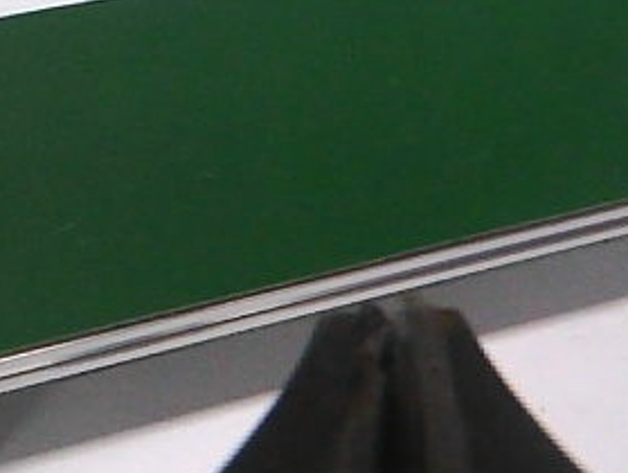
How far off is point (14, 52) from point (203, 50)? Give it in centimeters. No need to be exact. Around 7 cm.
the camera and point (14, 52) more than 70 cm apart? Nope.
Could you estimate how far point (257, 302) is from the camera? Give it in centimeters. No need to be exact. 37 cm.
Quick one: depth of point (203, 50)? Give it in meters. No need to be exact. Depth: 0.43 m.
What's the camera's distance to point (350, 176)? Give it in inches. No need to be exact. Somewhere near 15 in.
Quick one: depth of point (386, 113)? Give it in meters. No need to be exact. 0.41 m from the camera.
